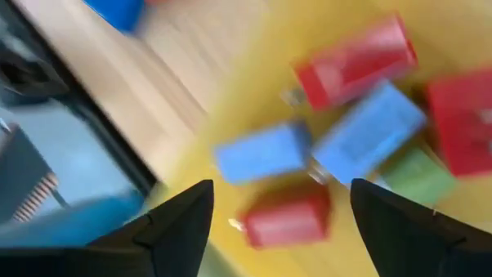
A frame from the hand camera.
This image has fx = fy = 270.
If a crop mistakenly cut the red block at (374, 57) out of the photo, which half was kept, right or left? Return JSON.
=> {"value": "left"}
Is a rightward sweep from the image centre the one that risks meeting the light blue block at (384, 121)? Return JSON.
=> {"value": "yes"}
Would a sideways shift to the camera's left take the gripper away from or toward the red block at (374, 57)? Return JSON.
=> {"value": "away from"}
